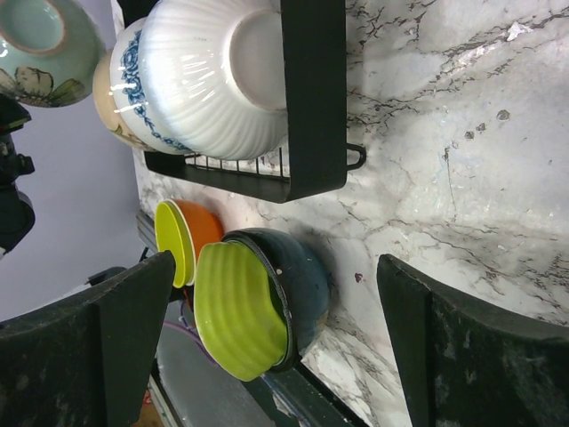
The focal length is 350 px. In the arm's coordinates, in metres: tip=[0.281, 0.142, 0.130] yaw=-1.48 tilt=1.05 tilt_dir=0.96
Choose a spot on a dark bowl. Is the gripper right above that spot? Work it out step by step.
Dark bowl: at (297, 273)
Spot straight below the gripper: (430, 213)
Offset right in the picture ≈ -0.074 m
Offset up in the picture ≈ -0.053 m
Picture right, in the arm's axes = (cos(yaw), sin(yaw)) = (cos(-1.48), sin(-1.48)) = (0.091, -0.996)
Picture up, in the arm's axes = (-sin(yaw), cos(yaw)) = (0.996, 0.091)
Move = offset right × picture right + offset up × picture up = -0.074 × (0.091, -0.996) + (-0.053) × (0.996, 0.091) = (-0.060, 0.069) m
Goal = tip + move = (0.281, 0.142) + (-0.060, 0.069) = (0.221, 0.211) m
Length of the move = √((-0.060)² + 0.069²) = 0.091 m
Lined up (within 0.02 m)? 0.091 ≥ 0.02, so no
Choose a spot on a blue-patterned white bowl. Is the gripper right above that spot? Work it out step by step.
Blue-patterned white bowl: at (135, 110)
Spot straight below the gripper: (430, 213)
Offset right in the picture ≈ -0.187 m
Offset up in the picture ≈ 0.067 m
Picture right, in the arm's axes = (cos(yaw), sin(yaw)) = (cos(-1.48), sin(-1.48)) = (0.091, -0.996)
Picture up, in the arm's axes = (-sin(yaw), cos(yaw)) = (0.996, 0.091)
Move = offset right × picture right + offset up × picture up = -0.187 × (0.091, -0.996) + 0.067 × (0.996, 0.091) = (0.050, 0.192) m
Goal = tip + move = (0.281, 0.142) + (0.050, 0.192) = (0.331, 0.334) m
Length of the move = √(0.050² + 0.192²) = 0.198 m
Lined up (within 0.02 m)? 0.198 ≥ 0.02, so no
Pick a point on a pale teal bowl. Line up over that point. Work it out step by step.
Pale teal bowl: at (52, 48)
Spot straight below the gripper: (430, 213)
Offset right in the picture ≈ -0.283 m
Offset up in the picture ≈ 0.124 m
Picture right, in the arm's axes = (cos(yaw), sin(yaw)) = (cos(-1.48), sin(-1.48)) = (0.091, -0.996)
Picture up, in the arm's axes = (-sin(yaw), cos(yaw)) = (0.996, 0.091)
Move = offset right × picture right + offset up × picture up = -0.283 × (0.091, -0.996) + 0.124 × (0.996, 0.091) = (0.098, 0.293) m
Goal = tip + move = (0.281, 0.142) + (0.098, 0.293) = (0.379, 0.435) m
Length of the move = √(0.098² + 0.293²) = 0.309 m
Lined up before the move (within 0.02 m)? 0.309 ≥ 0.02, so no
